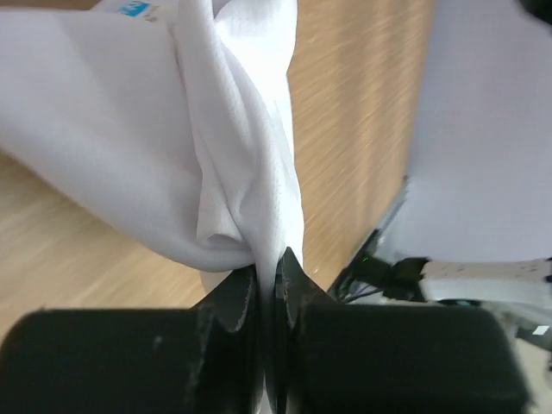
**How far does the point at (183, 216) sit from the point at (277, 224)? I need it in centimeters. Just the number.**
3.8

**How far does the point at (228, 266) sit from the point at (385, 292)? I need it in centimeters. Just the number.**
61.9

**How far does the point at (279, 248) sit from the point at (360, 65)? I need it in centimeters. Just the number.**
39.9

**Which is nearer to the camera, would you say: the point at (385, 292) or the point at (183, 216)?**
point at (183, 216)

**Need the closer of the point at (124, 363) and the point at (360, 65) to the camera.**
point at (124, 363)

**I need to know: is the point at (228, 266) over 9 cm from the camera? Return a boolean.**
True

